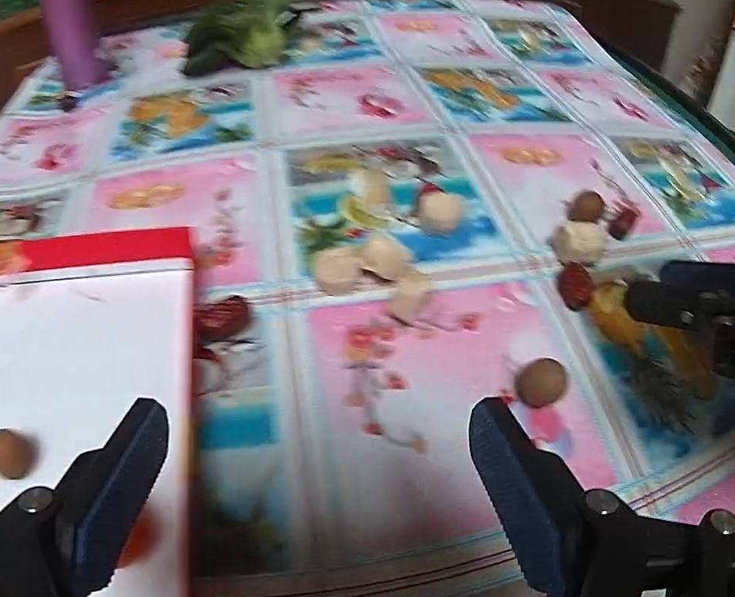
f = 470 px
**Question:** I'm trying to figure out how much farther back pixel (589, 275) is than pixel (428, 541). Any idea, in millimeters? Format: JSON
**Answer:** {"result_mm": 80}

**Question:** Camera-wise, pixel (240, 437) or pixel (250, 195), which is closer? Format: JSON
**Answer:** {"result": "pixel (240, 437)"}

**Question:** Can you tell how far pixel (591, 172) is from the camera, in millimeters? Format: JSON
**Answer:** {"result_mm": 334}

**Question:** Could you check if pixel (457, 247) is closer to the camera than 700mm? Format: JSON
**Answer:** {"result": true}

**Question:** How much distance lies between pixel (250, 195) and pixel (240, 437), point to point, in millimeters? Format: JSON
**Answer:** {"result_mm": 168}

**Question:** If I'm looking through this camera, how far away is pixel (587, 463), in millimeters? Format: JSON
**Answer:** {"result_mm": 186}

